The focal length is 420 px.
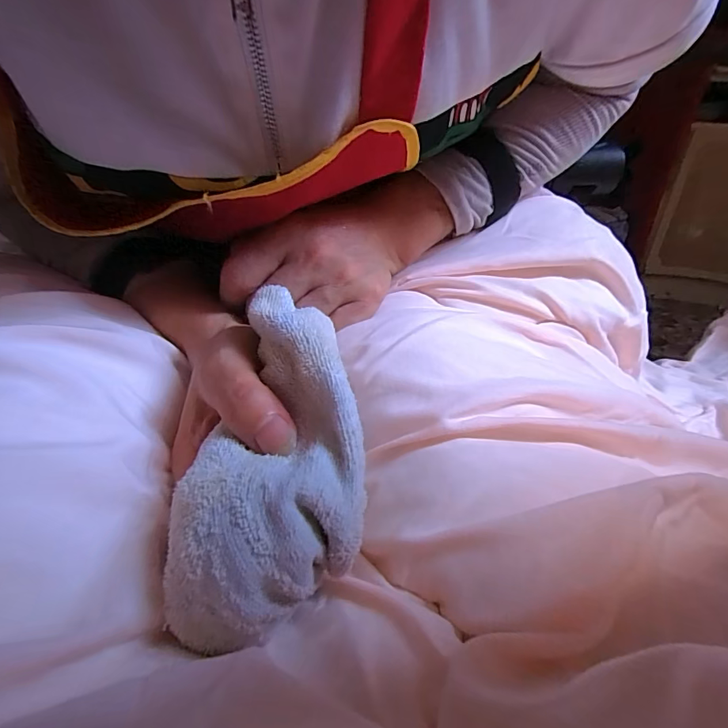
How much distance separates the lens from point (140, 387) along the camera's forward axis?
0.624ft

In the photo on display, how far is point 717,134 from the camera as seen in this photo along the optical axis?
4.153 feet

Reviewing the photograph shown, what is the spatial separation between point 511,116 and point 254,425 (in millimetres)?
254

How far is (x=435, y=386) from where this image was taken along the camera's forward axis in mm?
186

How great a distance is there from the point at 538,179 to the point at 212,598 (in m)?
0.309

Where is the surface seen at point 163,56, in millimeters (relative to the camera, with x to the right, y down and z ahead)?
(-71, -110, 148)

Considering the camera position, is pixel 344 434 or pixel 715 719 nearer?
pixel 715 719

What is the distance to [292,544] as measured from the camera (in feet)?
0.379

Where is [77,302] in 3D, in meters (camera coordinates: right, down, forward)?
(-0.142, -0.030, 0.206)

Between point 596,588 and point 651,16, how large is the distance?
0.855 feet

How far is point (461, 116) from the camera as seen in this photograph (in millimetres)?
214

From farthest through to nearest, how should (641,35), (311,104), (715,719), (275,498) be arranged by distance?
(641,35) > (311,104) > (275,498) > (715,719)

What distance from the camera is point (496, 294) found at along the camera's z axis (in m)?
0.259

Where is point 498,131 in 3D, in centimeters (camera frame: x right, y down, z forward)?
(8.8, -15.3, 27.3)

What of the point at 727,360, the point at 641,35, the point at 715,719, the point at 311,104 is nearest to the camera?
the point at 715,719

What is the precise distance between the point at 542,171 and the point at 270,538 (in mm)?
292

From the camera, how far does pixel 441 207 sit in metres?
0.271

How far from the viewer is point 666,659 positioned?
9.1 cm

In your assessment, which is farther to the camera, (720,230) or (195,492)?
(720,230)

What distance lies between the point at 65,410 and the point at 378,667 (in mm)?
139

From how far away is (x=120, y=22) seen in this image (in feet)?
0.453

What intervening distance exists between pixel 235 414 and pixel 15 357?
0.089 meters

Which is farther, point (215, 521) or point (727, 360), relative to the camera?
point (727, 360)
